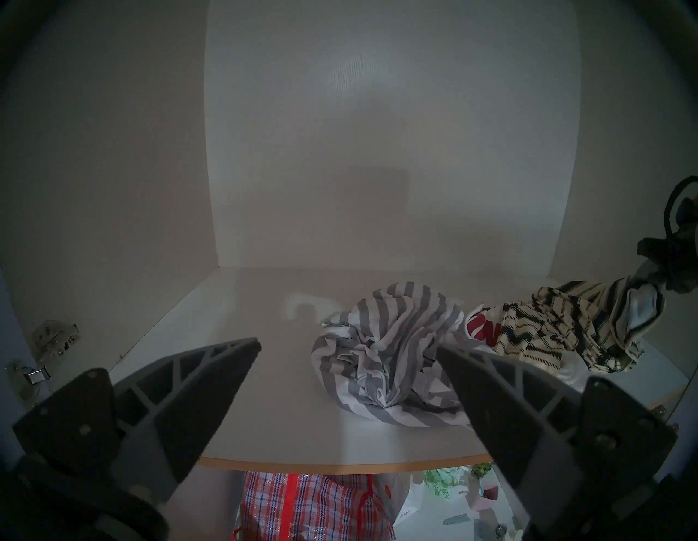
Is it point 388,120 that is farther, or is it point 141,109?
point 388,120

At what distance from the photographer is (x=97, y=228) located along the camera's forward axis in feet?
0.950

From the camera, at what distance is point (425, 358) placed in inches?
11.88

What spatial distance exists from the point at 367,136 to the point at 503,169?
14.10 inches

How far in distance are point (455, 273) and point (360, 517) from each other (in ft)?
2.432

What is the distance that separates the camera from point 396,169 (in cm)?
62.9

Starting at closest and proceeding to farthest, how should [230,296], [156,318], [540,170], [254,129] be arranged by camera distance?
[156,318] → [230,296] → [254,129] → [540,170]

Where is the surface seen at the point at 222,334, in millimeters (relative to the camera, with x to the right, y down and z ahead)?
(-203, 106, 417)

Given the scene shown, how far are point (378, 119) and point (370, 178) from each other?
5.27 inches

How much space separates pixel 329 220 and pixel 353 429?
0.494 m

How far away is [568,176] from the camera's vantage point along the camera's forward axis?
64.7cm

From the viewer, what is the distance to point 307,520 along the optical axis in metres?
0.662

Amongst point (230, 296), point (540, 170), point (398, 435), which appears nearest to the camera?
point (398, 435)

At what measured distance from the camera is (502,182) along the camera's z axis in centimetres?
65.0

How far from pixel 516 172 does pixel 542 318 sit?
1.460ft

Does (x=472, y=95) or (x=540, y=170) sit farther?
(x=540, y=170)

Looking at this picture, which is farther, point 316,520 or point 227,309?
point 316,520

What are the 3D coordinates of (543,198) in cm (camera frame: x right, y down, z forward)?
(54.0, -19.5, 66.8)

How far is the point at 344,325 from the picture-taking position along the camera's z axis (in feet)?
1.158

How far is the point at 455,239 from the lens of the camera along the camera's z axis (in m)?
0.699

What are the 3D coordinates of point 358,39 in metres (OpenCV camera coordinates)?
(0.026, -0.507, 0.521)

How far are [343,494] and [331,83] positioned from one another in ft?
3.439

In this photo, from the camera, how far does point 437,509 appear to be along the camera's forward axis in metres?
0.781
